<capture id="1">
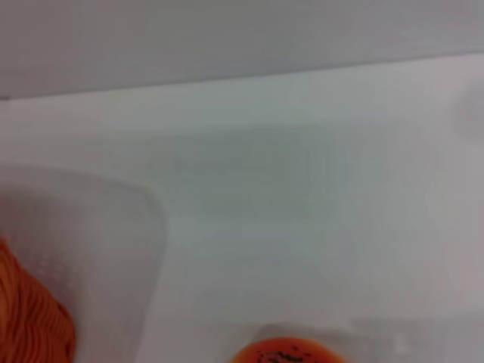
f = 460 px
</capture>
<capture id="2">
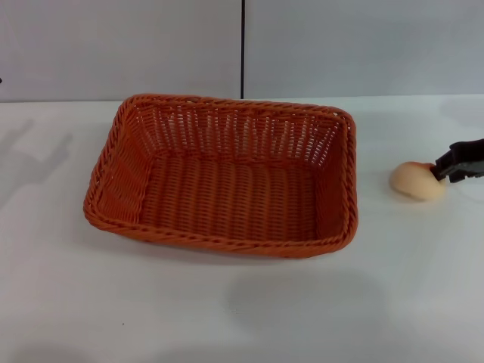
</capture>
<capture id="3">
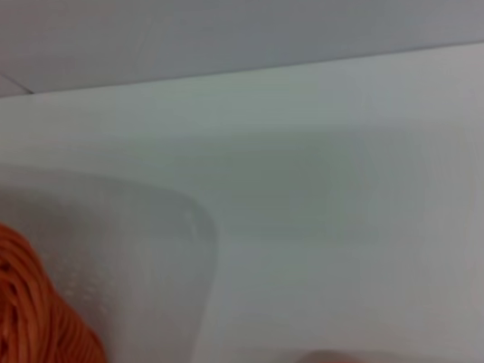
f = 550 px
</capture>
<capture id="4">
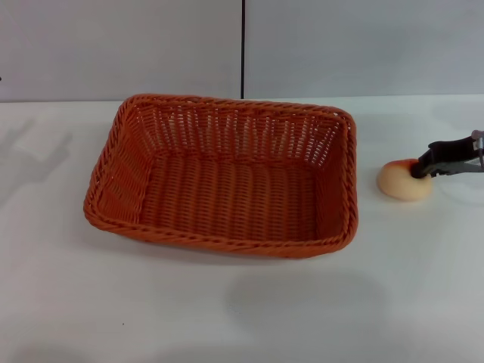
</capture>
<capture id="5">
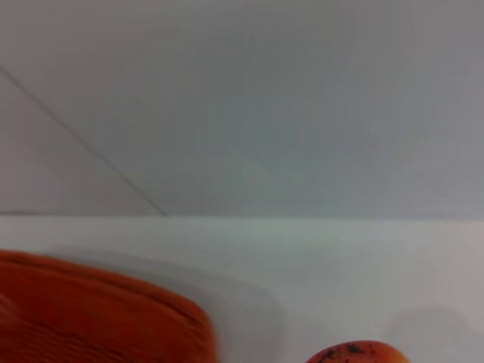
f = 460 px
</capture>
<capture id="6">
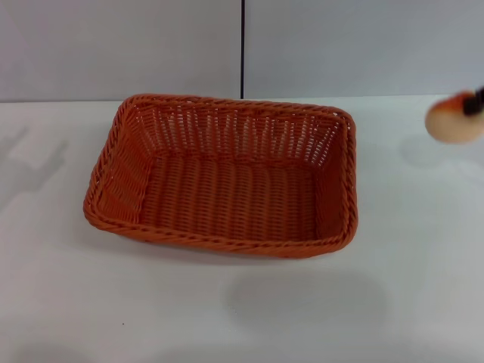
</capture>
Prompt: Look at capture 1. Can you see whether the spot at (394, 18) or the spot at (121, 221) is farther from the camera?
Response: The spot at (121, 221).

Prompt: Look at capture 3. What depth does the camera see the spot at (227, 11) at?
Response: 214 mm.

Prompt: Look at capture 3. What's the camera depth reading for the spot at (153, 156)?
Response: 266 mm.

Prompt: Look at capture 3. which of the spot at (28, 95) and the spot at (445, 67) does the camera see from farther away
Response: The spot at (28, 95).

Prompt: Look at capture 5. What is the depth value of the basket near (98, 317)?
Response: 355 mm.

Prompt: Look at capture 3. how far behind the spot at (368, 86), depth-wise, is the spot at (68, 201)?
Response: 39 mm.

